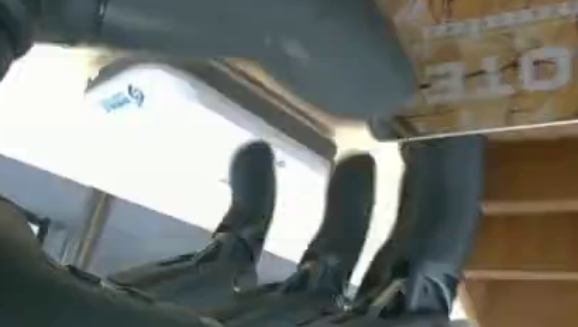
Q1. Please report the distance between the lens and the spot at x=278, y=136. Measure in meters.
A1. 0.345 m

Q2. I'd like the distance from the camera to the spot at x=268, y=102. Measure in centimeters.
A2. 34.5 cm

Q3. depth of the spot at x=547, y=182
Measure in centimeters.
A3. 14.5 cm

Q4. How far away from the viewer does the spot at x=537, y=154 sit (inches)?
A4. 5.9 in

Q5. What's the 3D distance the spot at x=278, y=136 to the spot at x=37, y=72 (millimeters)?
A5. 145 mm

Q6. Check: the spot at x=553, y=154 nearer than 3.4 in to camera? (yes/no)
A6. no

